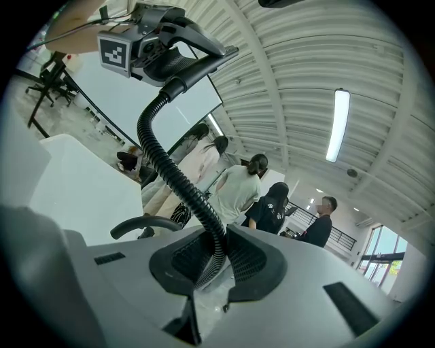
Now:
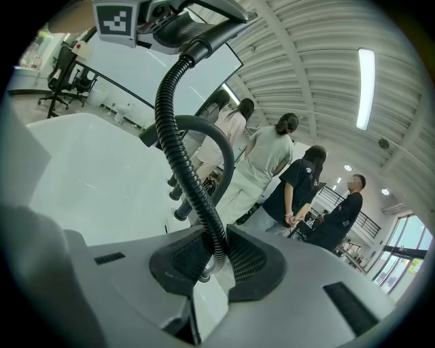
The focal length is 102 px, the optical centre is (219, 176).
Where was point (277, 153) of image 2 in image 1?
[245, 193]
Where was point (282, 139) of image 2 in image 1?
[251, 179]
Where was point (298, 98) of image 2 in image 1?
[273, 131]
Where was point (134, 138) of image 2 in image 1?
[108, 167]
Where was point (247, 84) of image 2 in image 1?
[228, 113]
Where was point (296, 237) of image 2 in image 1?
hidden
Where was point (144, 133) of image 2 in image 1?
[114, 233]
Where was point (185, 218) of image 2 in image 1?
hidden
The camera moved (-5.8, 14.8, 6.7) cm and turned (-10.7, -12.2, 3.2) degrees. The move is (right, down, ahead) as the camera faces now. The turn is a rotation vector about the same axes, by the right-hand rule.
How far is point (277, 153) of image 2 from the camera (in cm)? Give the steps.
Same point in image 1: (245, 193)
Lens distortion: too large to triangulate
Depth: about 72.8 cm
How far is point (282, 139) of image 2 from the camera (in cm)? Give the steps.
Same point in image 1: (251, 179)
Lens distortion: too large to triangulate
Depth: about 70.9 cm
